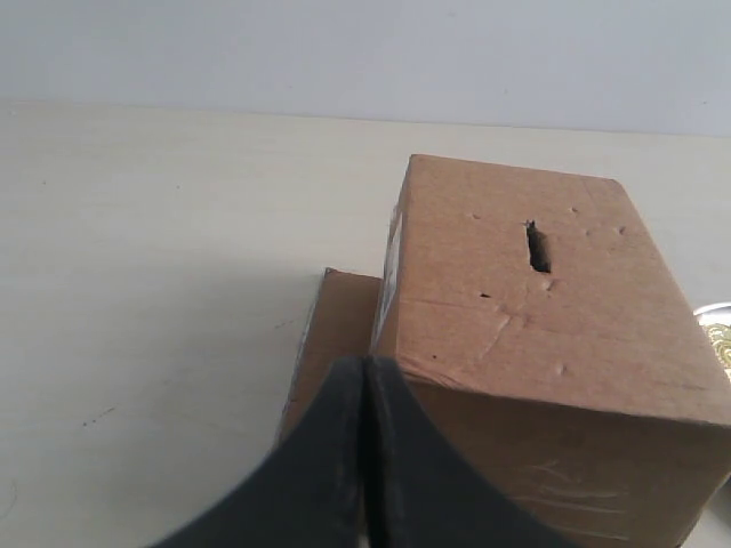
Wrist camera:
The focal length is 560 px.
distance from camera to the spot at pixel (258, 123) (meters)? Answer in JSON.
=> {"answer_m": 0.630}
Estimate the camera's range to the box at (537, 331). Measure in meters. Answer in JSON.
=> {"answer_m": 0.235}
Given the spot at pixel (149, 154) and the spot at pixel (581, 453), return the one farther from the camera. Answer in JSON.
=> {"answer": "spot at pixel (149, 154)"}
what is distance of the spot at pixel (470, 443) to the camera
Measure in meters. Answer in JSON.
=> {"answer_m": 0.220}
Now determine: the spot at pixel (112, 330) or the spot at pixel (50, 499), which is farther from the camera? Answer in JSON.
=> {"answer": "spot at pixel (112, 330)"}
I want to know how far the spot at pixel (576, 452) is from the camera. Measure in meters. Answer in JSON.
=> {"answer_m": 0.217}
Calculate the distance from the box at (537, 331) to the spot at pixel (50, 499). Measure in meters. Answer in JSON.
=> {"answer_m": 0.238}
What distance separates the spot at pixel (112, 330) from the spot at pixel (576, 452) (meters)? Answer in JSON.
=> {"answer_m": 0.280}
